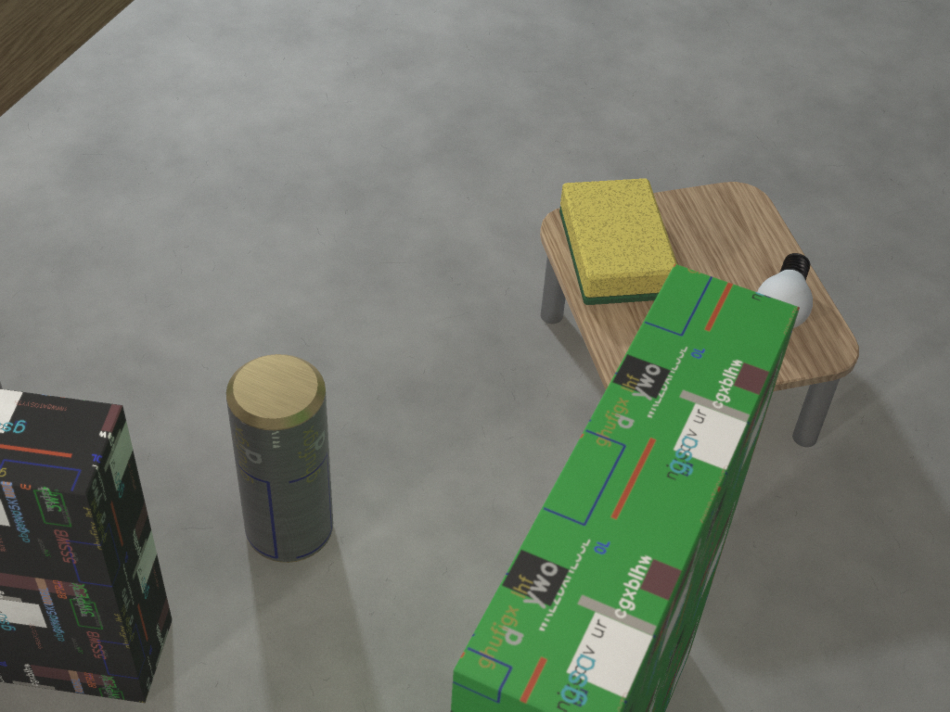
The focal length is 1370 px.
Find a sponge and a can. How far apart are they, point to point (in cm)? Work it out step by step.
Sponge: at (616, 240), depth ≈ 85.1 cm
Can: at (282, 456), depth ≈ 73.4 cm
Offset across the image ≈ 22.9 cm
Depth offset = 85.1 - 73.4 = 11.7 cm
Total distance = sqrt(offset across the image^2 + depth offset^2) = sqrt(22.9^2 + 11.7^2) = 25.7 cm
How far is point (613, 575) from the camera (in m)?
0.478
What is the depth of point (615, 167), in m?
1.072
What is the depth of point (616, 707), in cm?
44.4
